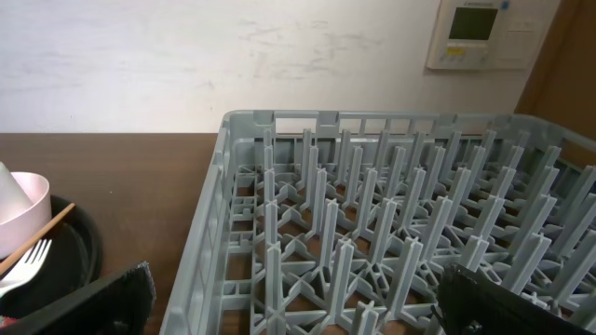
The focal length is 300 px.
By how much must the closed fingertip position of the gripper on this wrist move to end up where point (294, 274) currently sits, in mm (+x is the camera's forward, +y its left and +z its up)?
(210, 0, -75)

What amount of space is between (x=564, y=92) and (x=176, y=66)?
72.9 centimetres

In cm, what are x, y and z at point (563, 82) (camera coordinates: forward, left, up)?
(57.1, -51.2, 16.0)

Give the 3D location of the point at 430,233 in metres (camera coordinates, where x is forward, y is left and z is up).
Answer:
(0.305, -0.137, -0.068)

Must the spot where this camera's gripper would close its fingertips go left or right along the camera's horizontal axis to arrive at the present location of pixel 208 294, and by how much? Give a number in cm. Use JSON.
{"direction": "left", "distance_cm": 6.2}

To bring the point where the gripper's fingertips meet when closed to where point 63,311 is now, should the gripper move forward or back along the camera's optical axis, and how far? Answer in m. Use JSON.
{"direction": "back", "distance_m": 0.034}

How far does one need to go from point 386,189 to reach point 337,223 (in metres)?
0.09

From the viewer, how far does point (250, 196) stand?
1.335 feet

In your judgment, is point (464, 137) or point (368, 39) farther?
point (368, 39)

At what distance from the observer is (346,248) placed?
0.24 metres

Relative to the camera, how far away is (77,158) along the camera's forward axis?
50.1cm

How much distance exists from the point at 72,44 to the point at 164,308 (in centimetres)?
48.7

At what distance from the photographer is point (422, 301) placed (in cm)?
28.9

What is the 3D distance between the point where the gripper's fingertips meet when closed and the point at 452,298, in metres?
0.05

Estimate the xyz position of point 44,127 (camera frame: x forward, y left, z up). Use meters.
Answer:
(0.573, 0.481, 0.075)

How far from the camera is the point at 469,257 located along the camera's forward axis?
0.929 ft

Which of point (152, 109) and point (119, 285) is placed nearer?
point (119, 285)

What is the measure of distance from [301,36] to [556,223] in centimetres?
48.0

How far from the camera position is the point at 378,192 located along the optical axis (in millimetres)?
444

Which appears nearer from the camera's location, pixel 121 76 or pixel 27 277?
pixel 27 277

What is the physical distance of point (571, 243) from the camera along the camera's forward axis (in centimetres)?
34.2

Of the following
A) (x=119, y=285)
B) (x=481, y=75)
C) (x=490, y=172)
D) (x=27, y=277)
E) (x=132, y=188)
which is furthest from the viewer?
(x=481, y=75)

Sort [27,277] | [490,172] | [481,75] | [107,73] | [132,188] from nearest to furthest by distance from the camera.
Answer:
[27,277] < [132,188] < [490,172] < [107,73] < [481,75]

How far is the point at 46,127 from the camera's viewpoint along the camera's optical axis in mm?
574

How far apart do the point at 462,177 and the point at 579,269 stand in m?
0.13

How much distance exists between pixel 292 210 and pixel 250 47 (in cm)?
32.3

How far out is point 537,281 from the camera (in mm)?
316
